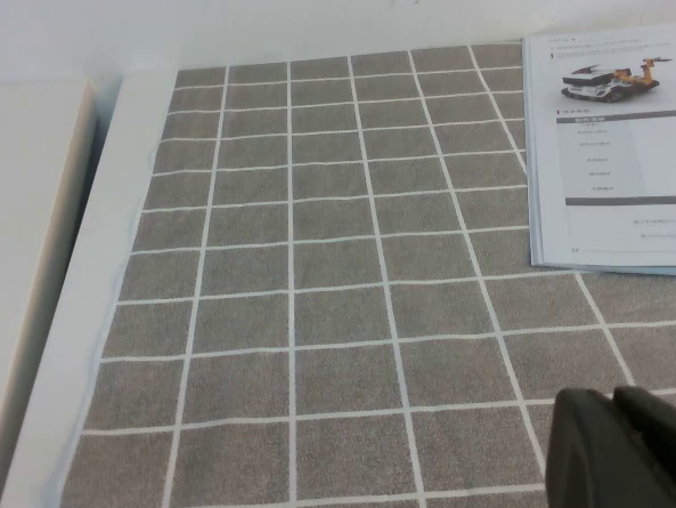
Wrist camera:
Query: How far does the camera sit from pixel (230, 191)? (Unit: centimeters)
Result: I'd say 45 centimeters.
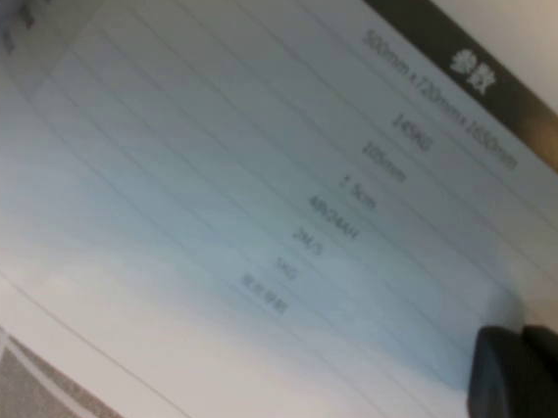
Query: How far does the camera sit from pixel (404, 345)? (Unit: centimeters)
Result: I'd say 13 centimeters.
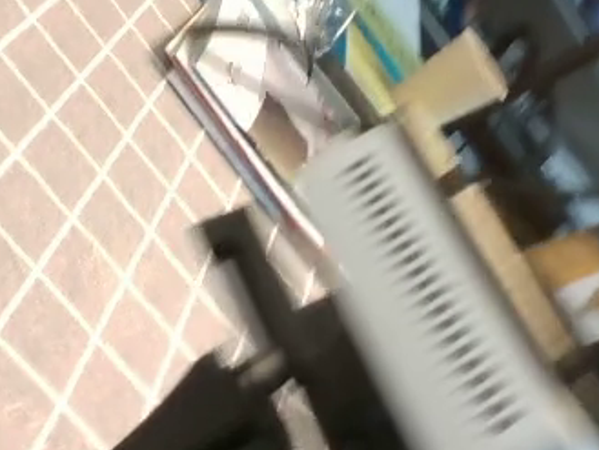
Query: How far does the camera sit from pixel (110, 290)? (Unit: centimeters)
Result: I'd say 58 centimeters.
